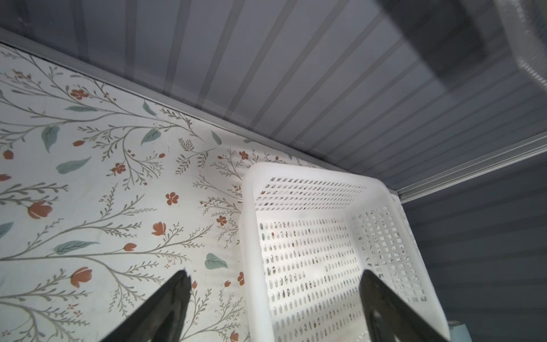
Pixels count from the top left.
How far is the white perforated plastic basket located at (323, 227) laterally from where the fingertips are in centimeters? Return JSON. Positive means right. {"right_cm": 10.4}
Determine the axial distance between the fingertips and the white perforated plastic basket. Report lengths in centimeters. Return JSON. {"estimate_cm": 24.1}
